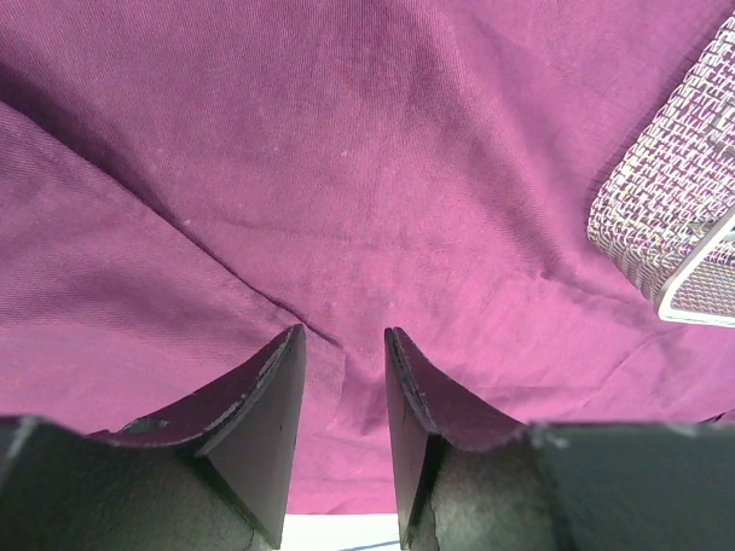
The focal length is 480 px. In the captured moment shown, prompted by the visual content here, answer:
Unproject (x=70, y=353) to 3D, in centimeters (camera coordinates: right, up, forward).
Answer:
(-12.6, -3.3, 19.8)

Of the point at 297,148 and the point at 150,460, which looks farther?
the point at 297,148

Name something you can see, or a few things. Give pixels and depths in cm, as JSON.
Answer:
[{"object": "cloth", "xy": [342, 131], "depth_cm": 17.2}]

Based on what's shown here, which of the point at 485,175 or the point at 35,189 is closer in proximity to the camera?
the point at 35,189

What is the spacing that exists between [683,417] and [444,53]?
0.536 meters

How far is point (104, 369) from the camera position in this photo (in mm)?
209

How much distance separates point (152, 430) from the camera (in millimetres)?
69

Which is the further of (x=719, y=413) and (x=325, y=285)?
(x=719, y=413)

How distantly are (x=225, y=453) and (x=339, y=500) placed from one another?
0.366 m

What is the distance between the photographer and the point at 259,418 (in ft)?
0.277

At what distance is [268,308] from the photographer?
0.216 metres

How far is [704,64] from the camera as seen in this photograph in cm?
19.8

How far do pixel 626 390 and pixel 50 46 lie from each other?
46.5cm

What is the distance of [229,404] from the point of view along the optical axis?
0.084 m

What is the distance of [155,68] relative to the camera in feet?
0.464

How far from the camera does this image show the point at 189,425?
0.237ft

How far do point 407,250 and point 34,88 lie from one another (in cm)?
15.0

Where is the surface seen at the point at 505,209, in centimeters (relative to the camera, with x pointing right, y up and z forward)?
(6.5, 3.1, 22.3)
